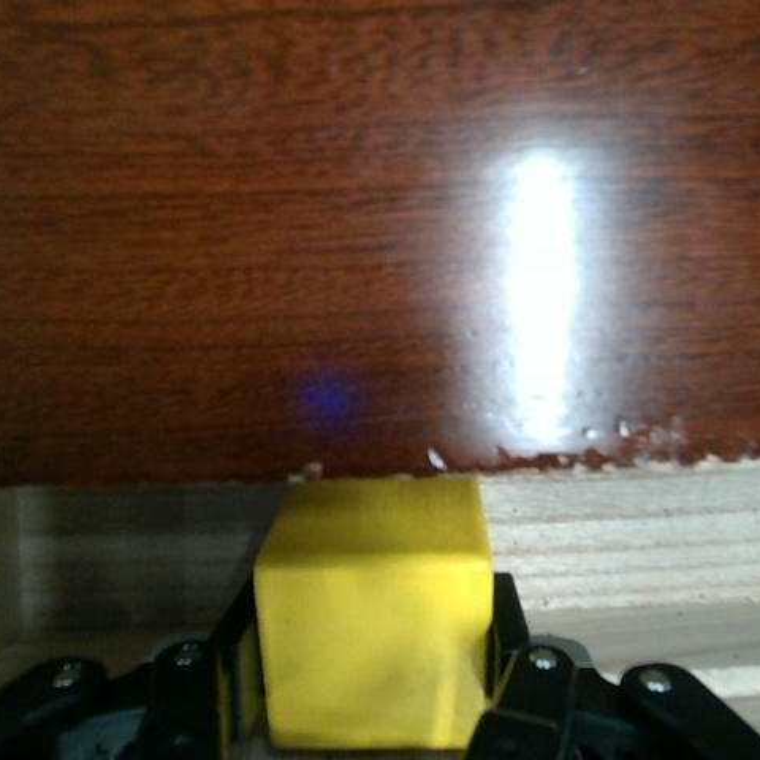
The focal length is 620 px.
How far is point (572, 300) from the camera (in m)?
0.107
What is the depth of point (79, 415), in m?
0.100
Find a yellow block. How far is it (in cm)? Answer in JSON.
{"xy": [371, 569], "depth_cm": 12.9}
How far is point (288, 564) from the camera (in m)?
0.128
